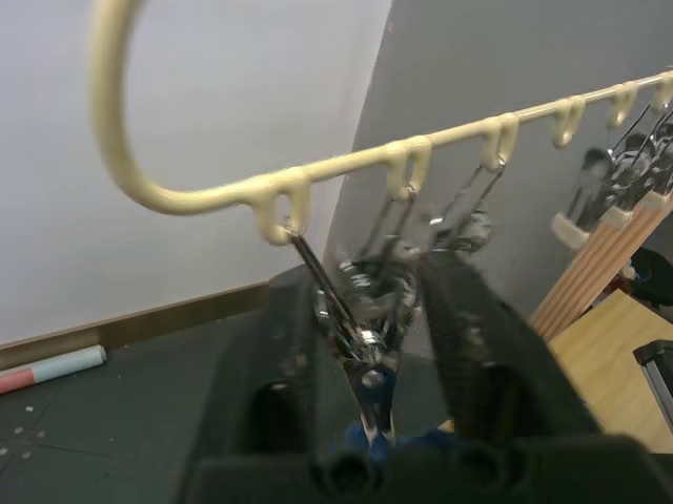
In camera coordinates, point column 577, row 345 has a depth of 46 centimeters.
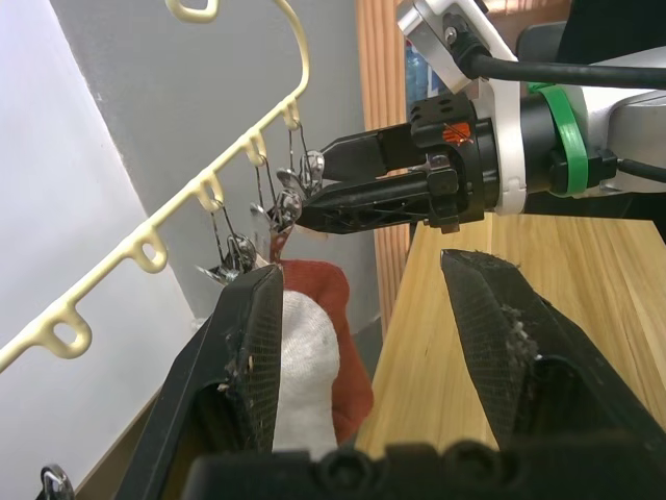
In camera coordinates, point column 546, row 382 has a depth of 6 centimeters.
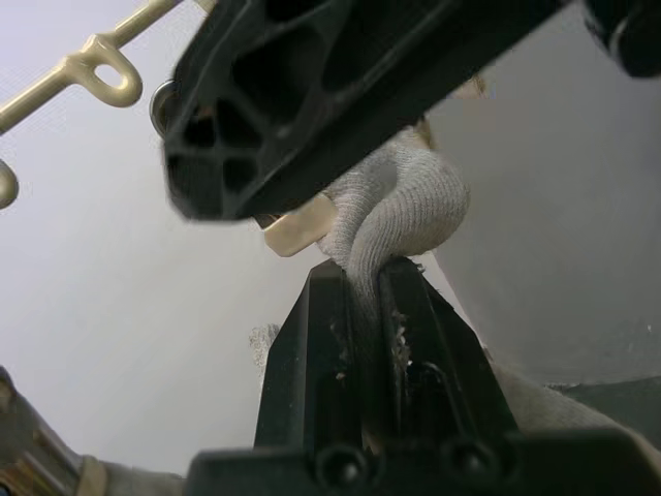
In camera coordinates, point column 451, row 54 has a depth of 5 centimeters.
